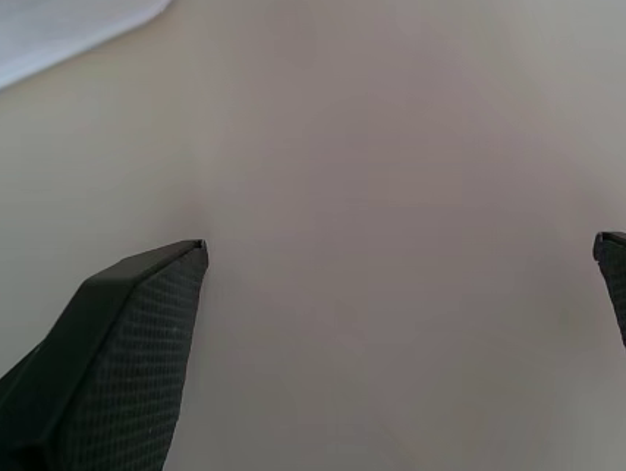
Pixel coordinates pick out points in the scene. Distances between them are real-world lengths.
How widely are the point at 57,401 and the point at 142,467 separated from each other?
0.065ft

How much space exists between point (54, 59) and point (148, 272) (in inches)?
2.48

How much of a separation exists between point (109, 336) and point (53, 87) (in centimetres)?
6.9

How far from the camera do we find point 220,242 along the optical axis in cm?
10.8

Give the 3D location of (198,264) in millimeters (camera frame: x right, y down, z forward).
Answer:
(-19, 5, 99)

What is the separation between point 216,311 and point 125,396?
33 mm

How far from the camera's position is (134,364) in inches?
2.89

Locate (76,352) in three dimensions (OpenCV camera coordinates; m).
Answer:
(-0.025, 0.013, 0.065)

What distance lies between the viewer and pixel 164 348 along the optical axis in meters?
0.084

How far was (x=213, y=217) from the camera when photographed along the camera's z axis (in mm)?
109

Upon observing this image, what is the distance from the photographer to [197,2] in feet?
0.401

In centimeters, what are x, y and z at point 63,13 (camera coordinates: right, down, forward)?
(-4.8, -4.3, 11.3)

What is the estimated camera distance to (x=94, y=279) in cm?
7.6

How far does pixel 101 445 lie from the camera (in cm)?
6.5

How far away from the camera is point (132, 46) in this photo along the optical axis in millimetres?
119

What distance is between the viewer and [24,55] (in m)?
0.116
